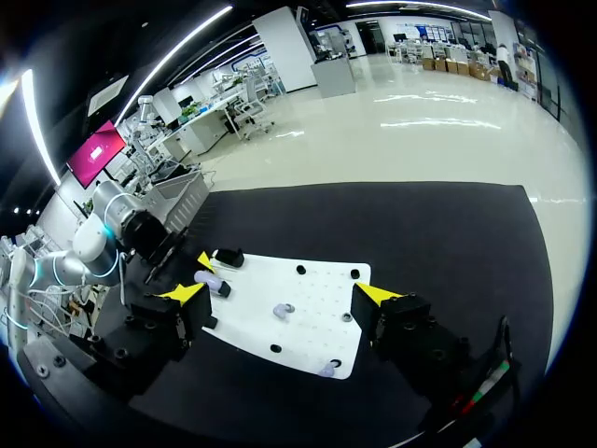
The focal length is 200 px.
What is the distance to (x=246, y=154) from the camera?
8.500ft

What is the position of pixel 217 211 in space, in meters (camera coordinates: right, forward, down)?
(-0.181, 0.493, -0.017)

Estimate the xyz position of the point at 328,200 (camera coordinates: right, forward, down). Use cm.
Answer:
(7.9, 37.2, -3.4)

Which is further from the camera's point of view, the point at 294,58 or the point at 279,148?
the point at 294,58

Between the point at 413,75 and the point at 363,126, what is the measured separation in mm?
3051

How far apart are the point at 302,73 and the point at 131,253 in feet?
16.468

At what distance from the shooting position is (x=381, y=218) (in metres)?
0.298

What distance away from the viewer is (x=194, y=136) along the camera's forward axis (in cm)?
316.3

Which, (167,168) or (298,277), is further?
(167,168)

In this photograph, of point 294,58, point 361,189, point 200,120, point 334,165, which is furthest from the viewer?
point 294,58

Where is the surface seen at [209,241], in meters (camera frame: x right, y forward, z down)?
(-0.178, 0.424, 0.053)

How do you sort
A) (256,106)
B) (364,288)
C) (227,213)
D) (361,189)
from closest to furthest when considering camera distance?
(364,288)
(361,189)
(227,213)
(256,106)

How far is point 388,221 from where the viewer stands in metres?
0.289

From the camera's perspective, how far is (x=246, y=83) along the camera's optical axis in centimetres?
253.3

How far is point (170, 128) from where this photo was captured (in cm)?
317.8

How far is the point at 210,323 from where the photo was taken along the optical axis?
25.4 centimetres

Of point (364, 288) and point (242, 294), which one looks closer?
point (364, 288)

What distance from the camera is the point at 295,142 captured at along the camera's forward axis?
2285 millimetres

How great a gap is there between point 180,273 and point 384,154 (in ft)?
5.615

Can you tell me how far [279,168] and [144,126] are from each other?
6.257 feet

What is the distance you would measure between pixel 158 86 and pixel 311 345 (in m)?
6.440

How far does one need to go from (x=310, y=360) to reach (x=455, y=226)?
0.950 feet

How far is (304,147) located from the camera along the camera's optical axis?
6.933 ft
